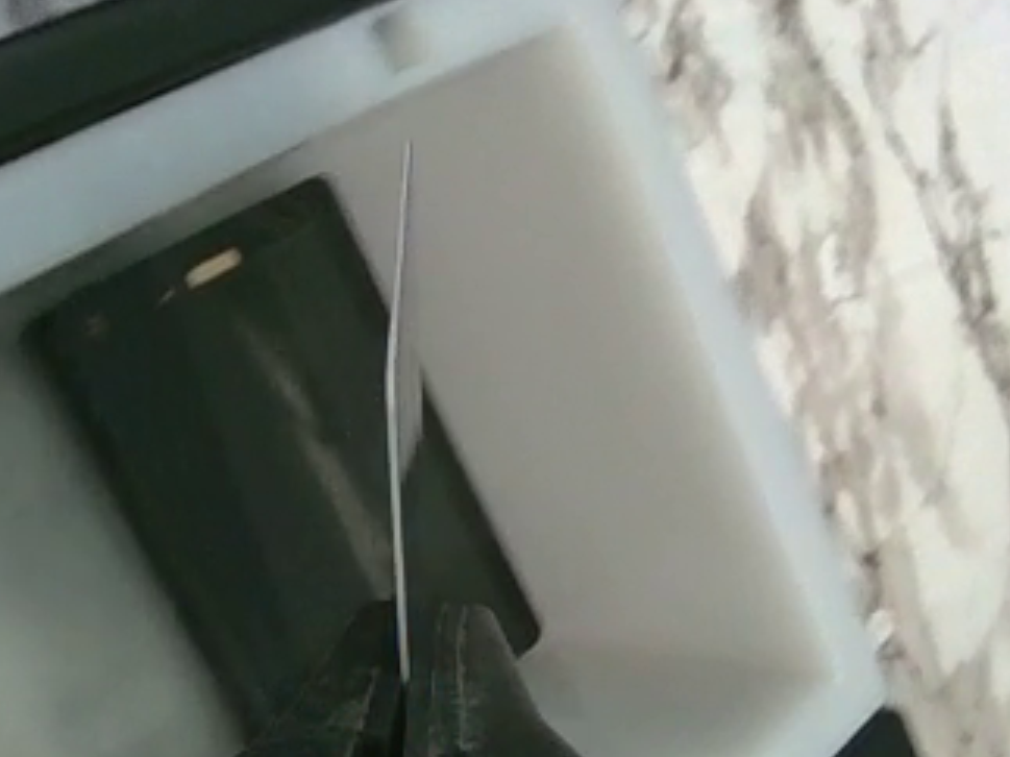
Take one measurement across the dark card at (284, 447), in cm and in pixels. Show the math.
Real size: about 4.6 cm
Edge pixels: (132, 531), (376, 397)
Size in pixels = sqrt((376 - 132)^2 + (531 - 397)^2) = 278 px
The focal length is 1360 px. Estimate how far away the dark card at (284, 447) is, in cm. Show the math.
Depth = focal length * real size / size in pixels = 1360 * 4.6 / 278 = 22.5 cm
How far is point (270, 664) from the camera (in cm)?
22.1
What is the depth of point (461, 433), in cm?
23.7
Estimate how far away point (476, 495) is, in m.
0.241
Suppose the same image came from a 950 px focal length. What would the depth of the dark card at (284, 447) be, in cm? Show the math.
Depth = focal length * real size / size in pixels = 950 * 4.6 / 278 = 15.7 cm
